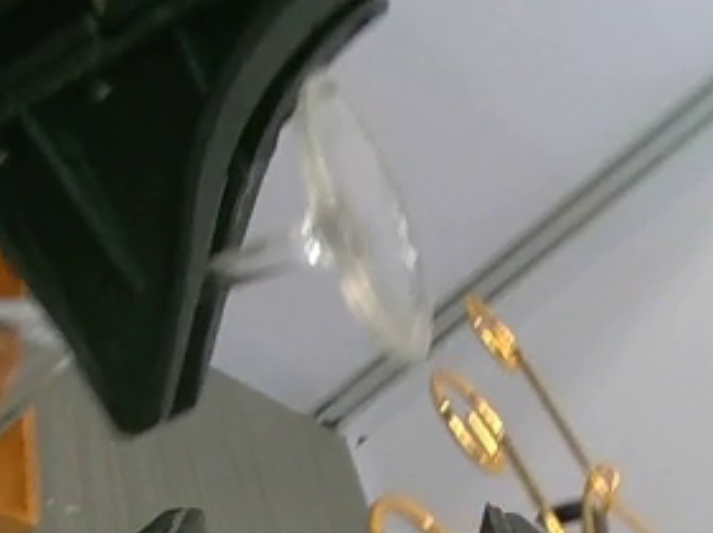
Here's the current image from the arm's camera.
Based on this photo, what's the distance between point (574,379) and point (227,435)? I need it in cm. About 32.2 centimetres
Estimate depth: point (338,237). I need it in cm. About 21.4 centimetres
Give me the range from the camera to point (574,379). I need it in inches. About 36.0 inches
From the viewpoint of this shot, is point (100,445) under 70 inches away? Yes
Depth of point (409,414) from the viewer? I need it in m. About 1.027 metres
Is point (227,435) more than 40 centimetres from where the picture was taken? Yes
